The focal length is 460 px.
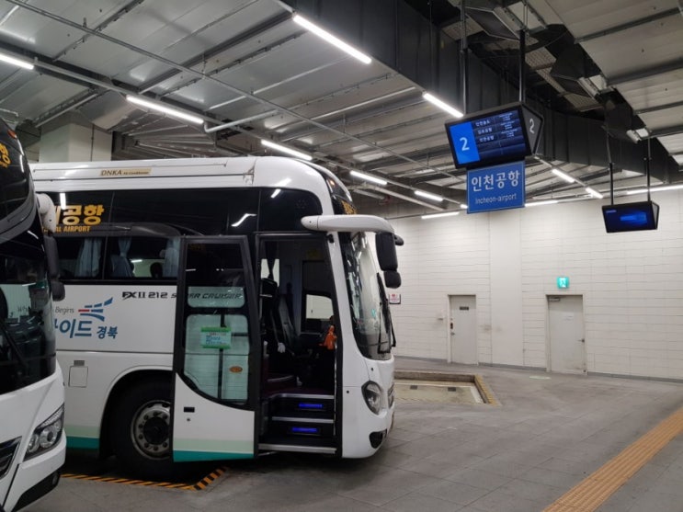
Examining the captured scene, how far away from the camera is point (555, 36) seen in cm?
705

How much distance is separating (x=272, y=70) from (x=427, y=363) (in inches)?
420

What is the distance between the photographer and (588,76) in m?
6.59

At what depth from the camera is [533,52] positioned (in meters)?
7.98

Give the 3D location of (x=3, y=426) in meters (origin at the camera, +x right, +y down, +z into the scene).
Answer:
(-1.83, 0.92, 2.48)

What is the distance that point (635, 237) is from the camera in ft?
38.9

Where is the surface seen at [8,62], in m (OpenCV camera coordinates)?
(-4.22, -2.46, 5.83)

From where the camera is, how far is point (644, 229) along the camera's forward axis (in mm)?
9273

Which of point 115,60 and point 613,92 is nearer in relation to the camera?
point 115,60

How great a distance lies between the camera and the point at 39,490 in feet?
8.99

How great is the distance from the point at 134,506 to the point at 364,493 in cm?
195

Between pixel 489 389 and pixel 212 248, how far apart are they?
25.2 ft

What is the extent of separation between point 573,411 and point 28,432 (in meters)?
8.09

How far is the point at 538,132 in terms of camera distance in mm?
6441

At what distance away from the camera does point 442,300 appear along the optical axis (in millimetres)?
14969

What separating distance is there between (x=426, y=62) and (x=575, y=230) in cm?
797

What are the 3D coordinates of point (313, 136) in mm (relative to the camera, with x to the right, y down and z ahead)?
(-568, -2460, 9469)

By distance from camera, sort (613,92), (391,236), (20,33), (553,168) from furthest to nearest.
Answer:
(553,168), (613,92), (20,33), (391,236)

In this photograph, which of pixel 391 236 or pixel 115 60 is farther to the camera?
pixel 115 60

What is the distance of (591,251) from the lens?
12.5m

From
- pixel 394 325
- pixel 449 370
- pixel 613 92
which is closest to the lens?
pixel 613 92

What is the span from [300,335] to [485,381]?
267 inches

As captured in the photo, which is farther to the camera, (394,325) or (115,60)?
(394,325)
